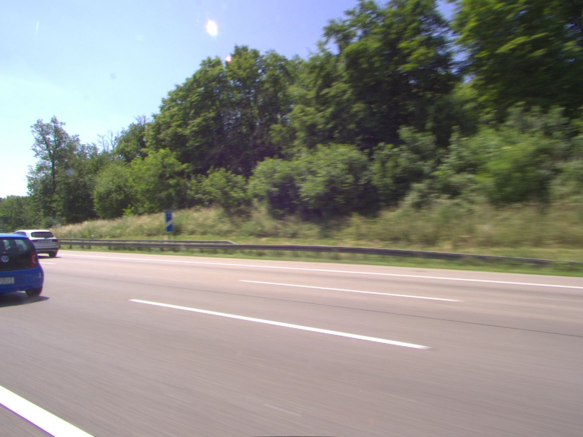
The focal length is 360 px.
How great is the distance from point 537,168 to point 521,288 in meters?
11.7

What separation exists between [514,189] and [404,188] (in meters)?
6.14

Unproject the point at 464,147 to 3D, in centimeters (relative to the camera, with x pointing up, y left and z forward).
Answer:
(402, -1018, 2105)

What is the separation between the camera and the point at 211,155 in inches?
1426

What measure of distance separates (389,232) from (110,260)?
49.7 ft

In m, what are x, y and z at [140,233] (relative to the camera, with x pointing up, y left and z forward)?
(-1.33, 13.59, 32.17)

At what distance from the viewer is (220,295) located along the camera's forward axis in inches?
337

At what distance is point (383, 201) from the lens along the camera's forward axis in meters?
22.5

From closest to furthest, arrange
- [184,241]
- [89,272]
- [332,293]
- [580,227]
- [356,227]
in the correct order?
1. [332,293]
2. [89,272]
3. [580,227]
4. [356,227]
5. [184,241]

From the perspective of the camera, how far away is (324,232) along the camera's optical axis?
73.4 feet

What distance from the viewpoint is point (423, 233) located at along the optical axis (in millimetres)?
18761

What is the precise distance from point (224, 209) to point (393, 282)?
835 inches

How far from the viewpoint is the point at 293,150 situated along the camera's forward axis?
30.1m

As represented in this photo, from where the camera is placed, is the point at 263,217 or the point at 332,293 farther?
the point at 263,217

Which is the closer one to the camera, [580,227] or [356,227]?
[580,227]

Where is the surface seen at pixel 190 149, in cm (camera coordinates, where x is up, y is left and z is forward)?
(698, 1069, 3779)

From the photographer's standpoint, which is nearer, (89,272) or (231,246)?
(89,272)

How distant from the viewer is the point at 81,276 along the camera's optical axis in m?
12.0

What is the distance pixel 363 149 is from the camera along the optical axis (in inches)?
1078

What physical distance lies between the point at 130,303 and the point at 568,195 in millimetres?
19363

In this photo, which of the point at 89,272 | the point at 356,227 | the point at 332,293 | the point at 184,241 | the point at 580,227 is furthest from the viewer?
the point at 184,241

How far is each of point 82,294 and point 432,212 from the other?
56.4 feet

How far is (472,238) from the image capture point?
1737 cm
